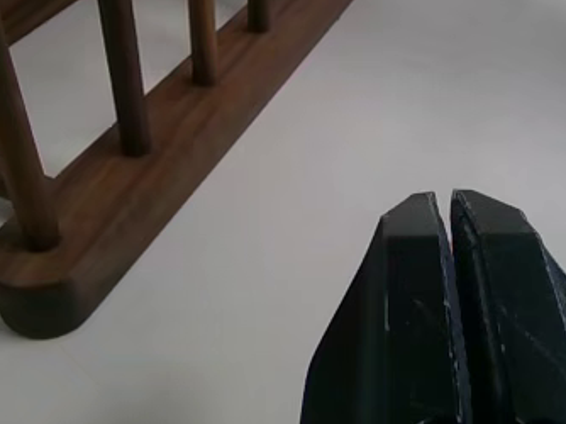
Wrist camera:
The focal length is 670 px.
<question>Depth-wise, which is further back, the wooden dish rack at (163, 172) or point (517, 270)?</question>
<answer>wooden dish rack at (163, 172)</answer>
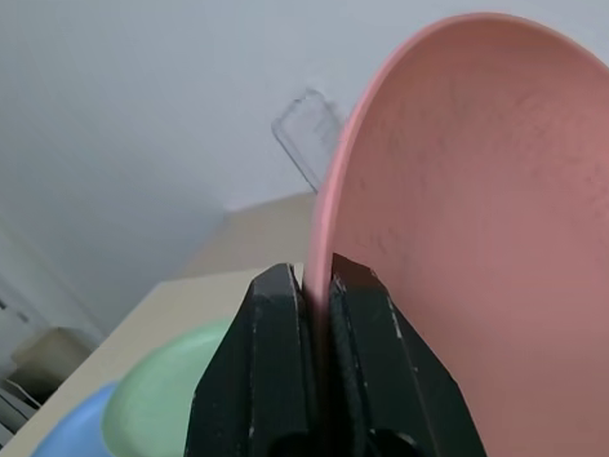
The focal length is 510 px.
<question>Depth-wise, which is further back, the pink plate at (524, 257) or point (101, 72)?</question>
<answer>point (101, 72)</answer>
